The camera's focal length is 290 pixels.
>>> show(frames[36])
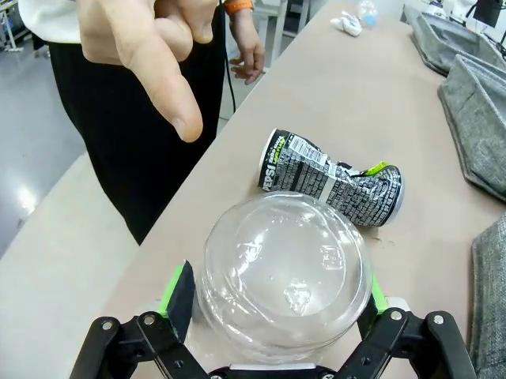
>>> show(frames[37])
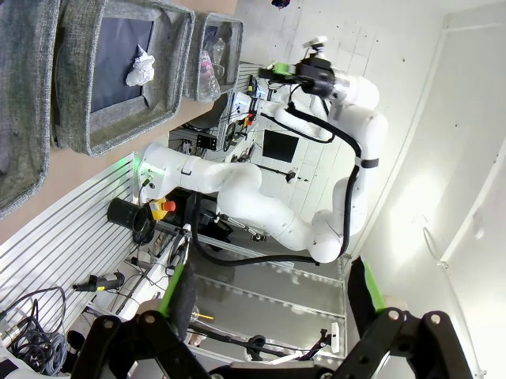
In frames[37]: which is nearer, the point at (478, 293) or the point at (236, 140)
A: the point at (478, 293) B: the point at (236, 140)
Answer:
A
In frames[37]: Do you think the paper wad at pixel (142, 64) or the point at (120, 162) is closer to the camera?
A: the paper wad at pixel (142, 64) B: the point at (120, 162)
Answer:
A
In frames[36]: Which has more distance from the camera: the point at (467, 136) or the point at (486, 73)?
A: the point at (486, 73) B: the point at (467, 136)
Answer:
A
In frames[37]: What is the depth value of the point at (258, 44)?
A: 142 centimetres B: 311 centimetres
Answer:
B
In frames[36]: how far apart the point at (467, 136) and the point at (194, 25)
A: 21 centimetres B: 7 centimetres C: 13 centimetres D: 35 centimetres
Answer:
D
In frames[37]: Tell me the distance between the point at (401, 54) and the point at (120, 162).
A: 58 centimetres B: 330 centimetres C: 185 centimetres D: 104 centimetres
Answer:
B
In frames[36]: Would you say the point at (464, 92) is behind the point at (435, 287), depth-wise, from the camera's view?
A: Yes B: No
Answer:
A
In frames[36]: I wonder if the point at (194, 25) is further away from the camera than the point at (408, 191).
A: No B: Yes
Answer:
A
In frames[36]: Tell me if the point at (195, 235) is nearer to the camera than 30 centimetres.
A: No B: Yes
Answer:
B
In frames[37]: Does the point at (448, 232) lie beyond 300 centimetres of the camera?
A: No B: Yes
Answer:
A
